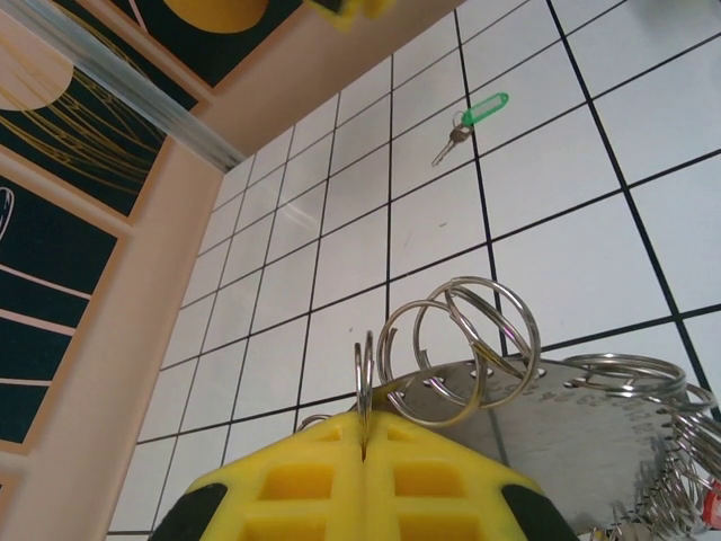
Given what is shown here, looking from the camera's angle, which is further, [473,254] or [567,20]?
[567,20]

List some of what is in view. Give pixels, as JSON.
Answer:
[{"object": "keyring", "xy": [473, 338]}]

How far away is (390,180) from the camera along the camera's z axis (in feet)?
1.586

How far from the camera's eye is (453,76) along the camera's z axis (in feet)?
1.646

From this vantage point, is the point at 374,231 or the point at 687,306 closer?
the point at 687,306

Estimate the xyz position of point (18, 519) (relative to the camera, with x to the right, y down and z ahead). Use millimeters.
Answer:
(-377, 273, 491)

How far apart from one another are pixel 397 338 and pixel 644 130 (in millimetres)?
237

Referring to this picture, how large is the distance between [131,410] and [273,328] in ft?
0.893

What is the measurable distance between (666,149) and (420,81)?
0.319 meters

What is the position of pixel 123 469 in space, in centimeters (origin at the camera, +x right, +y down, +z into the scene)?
(-29.7, 24.8, 55.8)

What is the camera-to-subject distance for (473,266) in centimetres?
35.2

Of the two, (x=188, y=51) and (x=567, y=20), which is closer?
(x=567, y=20)

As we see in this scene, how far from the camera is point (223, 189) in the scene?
81.4cm

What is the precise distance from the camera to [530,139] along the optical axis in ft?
1.240

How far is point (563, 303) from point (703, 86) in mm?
177

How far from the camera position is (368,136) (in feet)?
1.836

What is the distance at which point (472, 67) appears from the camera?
1.598ft

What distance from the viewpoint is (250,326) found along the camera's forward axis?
52.6cm
